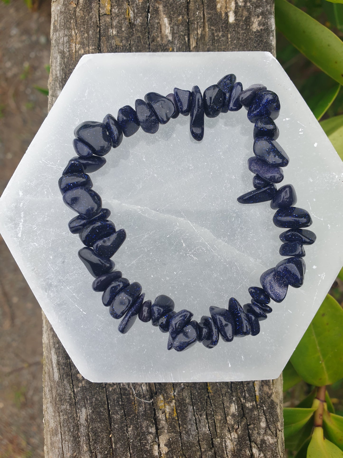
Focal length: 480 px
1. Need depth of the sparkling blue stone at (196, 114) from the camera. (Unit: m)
0.13 metres
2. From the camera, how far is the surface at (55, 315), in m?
0.14 metres
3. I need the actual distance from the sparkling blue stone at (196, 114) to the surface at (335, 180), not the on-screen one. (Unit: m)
0.04 metres
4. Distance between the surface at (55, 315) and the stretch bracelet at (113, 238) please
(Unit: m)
0.03 metres
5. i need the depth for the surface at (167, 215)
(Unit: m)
0.14 metres
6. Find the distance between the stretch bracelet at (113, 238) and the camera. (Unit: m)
0.13 metres
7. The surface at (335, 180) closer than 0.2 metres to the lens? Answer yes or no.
yes
